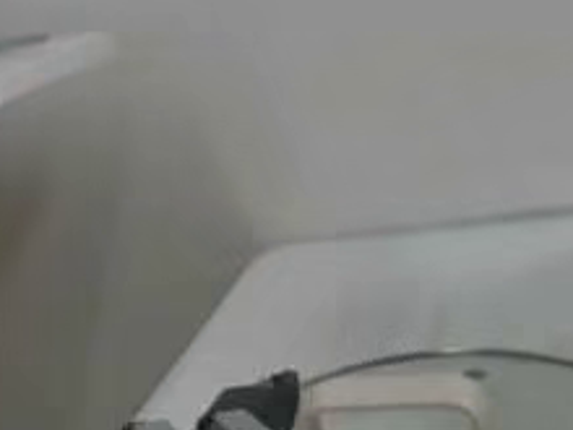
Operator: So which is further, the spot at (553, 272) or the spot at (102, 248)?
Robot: the spot at (102, 248)
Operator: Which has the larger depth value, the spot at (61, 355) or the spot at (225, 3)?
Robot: the spot at (61, 355)
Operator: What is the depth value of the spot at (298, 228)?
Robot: 75.7 centimetres
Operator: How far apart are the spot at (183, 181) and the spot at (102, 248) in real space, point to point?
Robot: 10.4 centimetres
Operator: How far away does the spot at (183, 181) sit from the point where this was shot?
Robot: 76.8 centimetres
